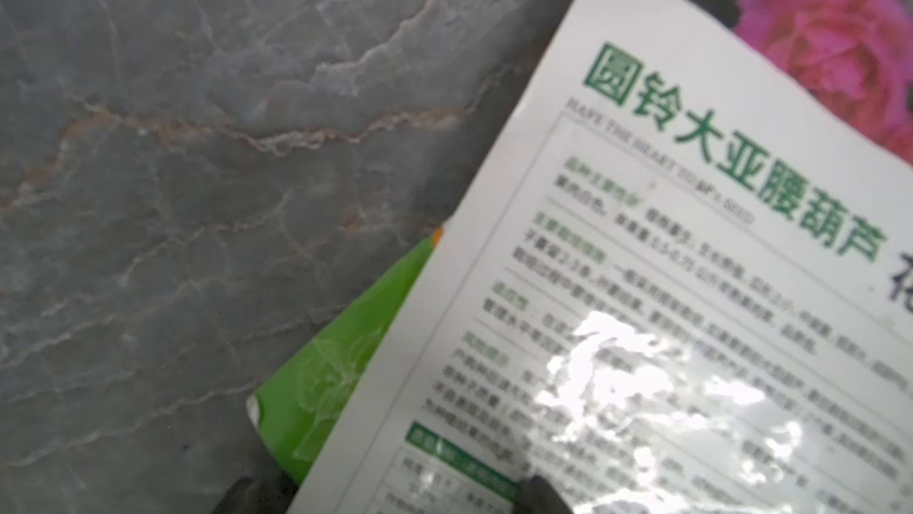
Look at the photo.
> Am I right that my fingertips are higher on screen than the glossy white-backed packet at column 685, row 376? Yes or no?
no
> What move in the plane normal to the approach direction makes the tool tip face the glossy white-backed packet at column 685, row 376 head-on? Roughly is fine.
50 mm to the right / 26 mm up
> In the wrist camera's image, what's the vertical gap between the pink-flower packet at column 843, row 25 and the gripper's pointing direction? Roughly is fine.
74 mm up
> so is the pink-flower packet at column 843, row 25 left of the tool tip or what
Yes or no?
no
